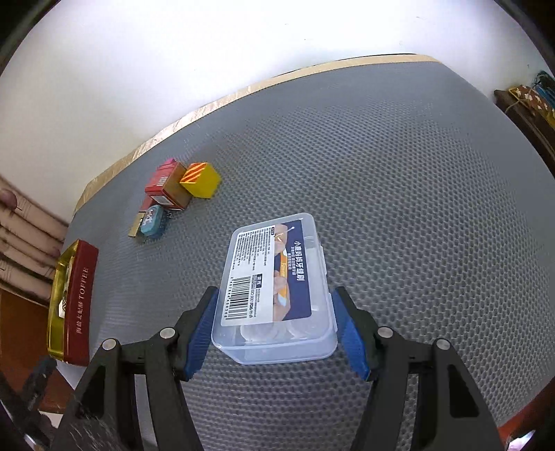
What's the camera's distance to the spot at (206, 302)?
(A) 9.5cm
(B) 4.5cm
A
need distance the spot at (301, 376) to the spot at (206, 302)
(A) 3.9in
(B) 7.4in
A
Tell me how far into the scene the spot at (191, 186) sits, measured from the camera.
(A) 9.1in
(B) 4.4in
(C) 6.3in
A
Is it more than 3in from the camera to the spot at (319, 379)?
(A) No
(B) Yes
B
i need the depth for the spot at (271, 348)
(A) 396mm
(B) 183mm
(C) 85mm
C
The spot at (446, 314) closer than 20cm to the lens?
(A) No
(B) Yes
B
